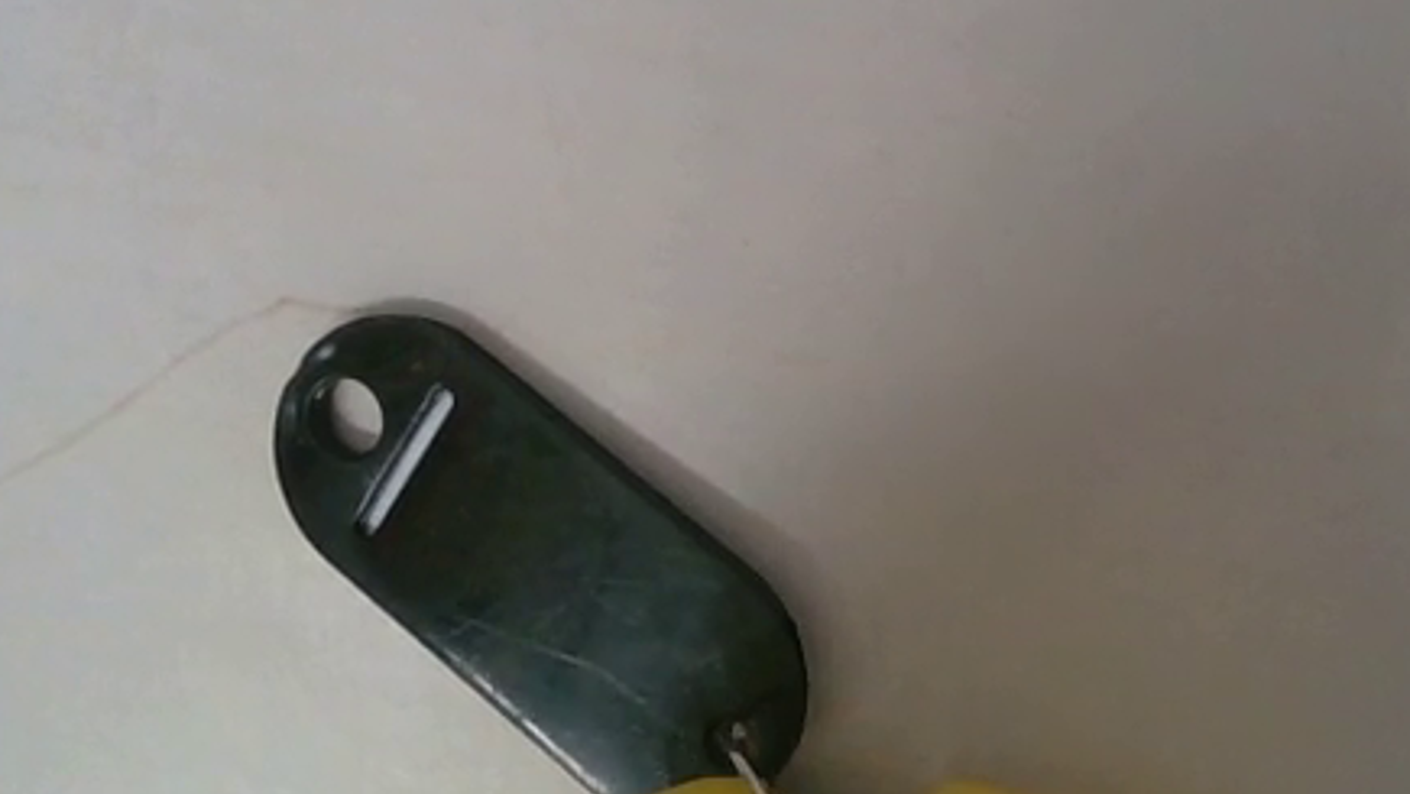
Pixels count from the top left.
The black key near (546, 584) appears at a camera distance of 10 centimetres.
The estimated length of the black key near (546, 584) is 5 centimetres.
